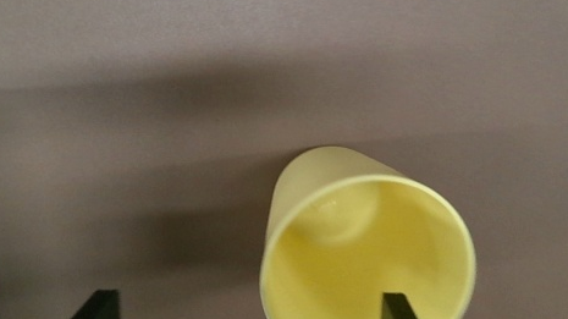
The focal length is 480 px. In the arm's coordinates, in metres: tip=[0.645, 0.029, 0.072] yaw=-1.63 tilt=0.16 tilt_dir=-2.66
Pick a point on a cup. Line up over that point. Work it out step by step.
Cup: at (367, 259)
Where the gripper would land: (248, 206)
Offset right in the picture ≈ 0.057 m
Offset up in the picture ≈ -0.021 m
Picture right, in the arm's axes = (cos(yaw), sin(yaw)) = (cos(-1.63), sin(-1.63)) = (-0.059, -0.998)
Picture up, in the arm's axes = (-sin(yaw), cos(yaw)) = (0.998, -0.059)
Move = offset right * picture right + offset up * picture up = 0.057 * (-0.059, -0.998) + (-0.021) * (0.998, -0.059) = (-0.024, -0.056) m
Target = tip + move = (0.645, 0.029) + (-0.024, -0.056) = (0.621, -0.027) m
Distance to move = sqrt((-0.024)^2 + (-0.056)^2) = 0.061 m
Lined up already (within 0.02 m)? 0.061 >= 0.02, so no
